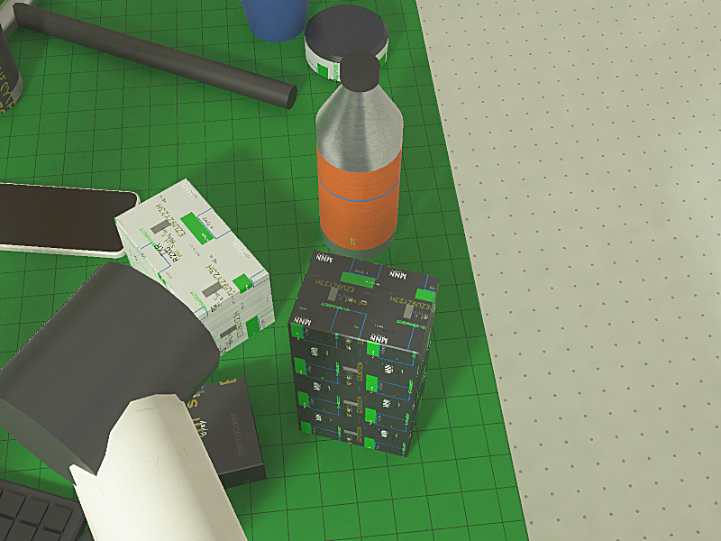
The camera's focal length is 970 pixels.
How far away does the box at pixel (198, 262) sit from the point where this was shot?
(A) 35.4 cm (B) 77.0 cm (C) 16.3 cm (D) 167.6 cm
B
How far away does the can at pixel (343, 38) sit from the point where this was shot?
(A) 46.9 cm (B) 97.3 cm
B
How far away does pixel (505, 176) sit from the point where this was shot?
(A) 174.0 cm (B) 115.5 cm
A
How far away does the bottle at pixel (359, 161) sit from the point where this was shot?
(A) 11.7 cm (B) 40.5 cm (C) 21.7 cm (D) 75.4 cm
D
How far away does pixel (256, 264) sit from the point where this was shot?
(A) 167.0 cm (B) 35.5 cm (C) 77.0 cm (D) 362.1 cm
C
How far away does pixel (332, 434) sit from the point where this was shot?
(A) 305.5 cm (B) 612.2 cm (C) 76.1 cm (D) 152.5 cm
C
